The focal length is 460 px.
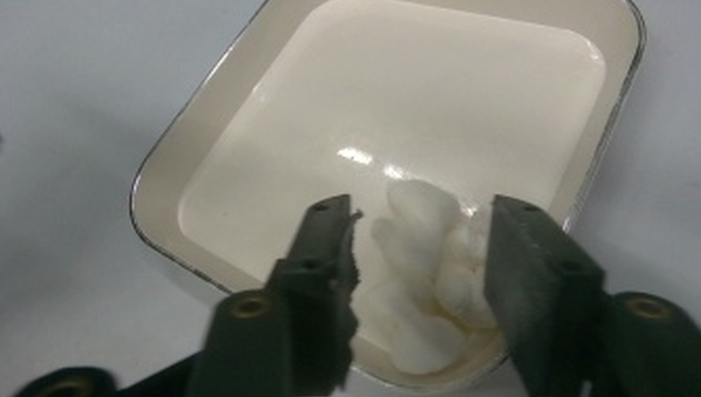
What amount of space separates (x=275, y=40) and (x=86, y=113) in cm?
11.0

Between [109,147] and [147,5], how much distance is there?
101mm

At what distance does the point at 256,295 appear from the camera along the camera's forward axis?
2.93 inches

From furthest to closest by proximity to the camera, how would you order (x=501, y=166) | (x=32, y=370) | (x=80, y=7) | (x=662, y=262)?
(x=80, y=7), (x=32, y=370), (x=501, y=166), (x=662, y=262)

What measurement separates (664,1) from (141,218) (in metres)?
0.210

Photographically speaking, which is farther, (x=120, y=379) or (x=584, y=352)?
(x=120, y=379)

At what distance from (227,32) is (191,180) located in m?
0.090

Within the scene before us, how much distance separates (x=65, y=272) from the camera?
0.638ft

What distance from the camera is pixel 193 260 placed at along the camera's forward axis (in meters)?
0.162

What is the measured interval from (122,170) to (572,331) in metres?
0.202

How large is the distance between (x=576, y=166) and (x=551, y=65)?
0.050m

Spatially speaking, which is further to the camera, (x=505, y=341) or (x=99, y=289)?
(x=99, y=289)

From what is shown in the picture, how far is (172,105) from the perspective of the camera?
0.734 feet

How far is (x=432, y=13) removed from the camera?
0.194m

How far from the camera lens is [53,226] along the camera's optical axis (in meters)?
0.210

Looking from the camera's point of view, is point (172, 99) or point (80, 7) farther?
point (80, 7)

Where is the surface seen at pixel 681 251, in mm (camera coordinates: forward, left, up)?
(124, -95, -15)

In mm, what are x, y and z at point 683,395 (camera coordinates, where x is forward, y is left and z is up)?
(50, -39, -23)

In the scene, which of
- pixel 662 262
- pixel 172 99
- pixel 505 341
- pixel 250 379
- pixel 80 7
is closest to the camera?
pixel 250 379

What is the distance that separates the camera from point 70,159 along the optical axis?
22.8 cm

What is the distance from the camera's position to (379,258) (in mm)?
147

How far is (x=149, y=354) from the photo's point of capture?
0.164m

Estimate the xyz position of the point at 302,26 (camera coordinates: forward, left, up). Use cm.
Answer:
(21.6, 2.2, 8.0)
